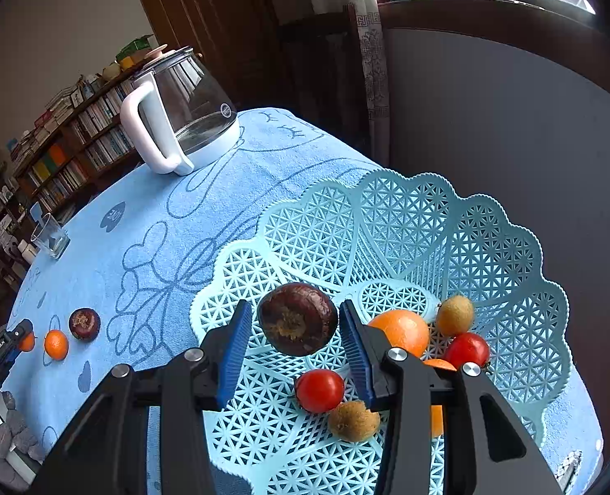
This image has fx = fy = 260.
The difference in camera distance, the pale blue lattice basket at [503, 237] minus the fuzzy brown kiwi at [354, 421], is 2 centimetres.
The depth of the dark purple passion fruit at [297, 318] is 11 centimetres.
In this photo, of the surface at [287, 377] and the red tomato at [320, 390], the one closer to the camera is the red tomato at [320, 390].
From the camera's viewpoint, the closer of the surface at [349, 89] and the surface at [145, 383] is the surface at [145, 383].
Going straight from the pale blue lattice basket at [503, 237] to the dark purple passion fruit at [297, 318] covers 14 centimetres.
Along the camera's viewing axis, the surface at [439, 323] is 13 centimetres out.
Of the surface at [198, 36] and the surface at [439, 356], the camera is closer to the surface at [439, 356].
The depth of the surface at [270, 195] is 27 centimetres.
